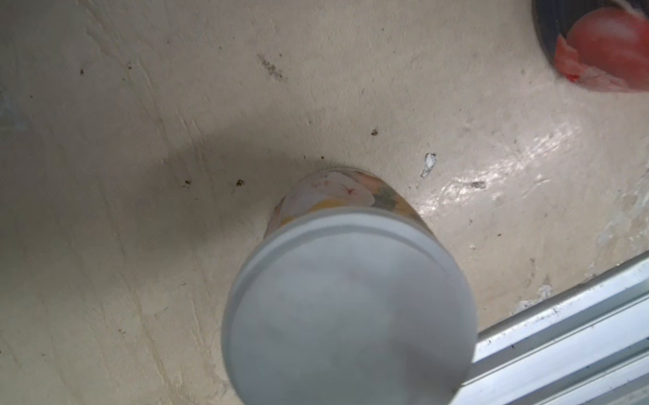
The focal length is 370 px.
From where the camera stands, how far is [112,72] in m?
0.148

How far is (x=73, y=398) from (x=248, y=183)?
0.131 m

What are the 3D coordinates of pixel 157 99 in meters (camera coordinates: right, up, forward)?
(-0.063, 0.036, 0.150)

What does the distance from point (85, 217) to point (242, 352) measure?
0.109 metres

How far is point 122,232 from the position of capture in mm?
163

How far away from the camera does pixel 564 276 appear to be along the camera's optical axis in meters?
0.163

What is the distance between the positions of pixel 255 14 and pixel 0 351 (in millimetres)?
179

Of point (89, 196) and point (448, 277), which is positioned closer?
point (448, 277)

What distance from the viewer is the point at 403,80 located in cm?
14.5

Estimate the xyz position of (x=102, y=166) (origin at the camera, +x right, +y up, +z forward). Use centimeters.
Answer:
(-8.7, 1.3, 15.6)

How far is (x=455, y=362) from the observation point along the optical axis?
90 mm

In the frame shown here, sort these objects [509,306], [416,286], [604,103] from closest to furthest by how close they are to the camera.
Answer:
[416,286] < [604,103] < [509,306]

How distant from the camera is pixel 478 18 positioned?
5.49 inches

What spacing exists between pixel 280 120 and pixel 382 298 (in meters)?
0.087

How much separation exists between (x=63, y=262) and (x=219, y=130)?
87mm

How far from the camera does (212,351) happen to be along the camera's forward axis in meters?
0.174

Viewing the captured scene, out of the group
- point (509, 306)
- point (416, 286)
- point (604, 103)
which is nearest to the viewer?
point (416, 286)

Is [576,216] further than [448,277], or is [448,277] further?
[576,216]

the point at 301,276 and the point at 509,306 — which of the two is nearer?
the point at 301,276

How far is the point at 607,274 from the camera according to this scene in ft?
0.531

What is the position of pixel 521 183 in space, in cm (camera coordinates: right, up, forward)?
(8.5, 0.8, 15.3)

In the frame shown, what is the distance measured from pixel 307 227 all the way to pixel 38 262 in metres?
0.143

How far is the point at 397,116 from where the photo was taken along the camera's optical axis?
0.149m
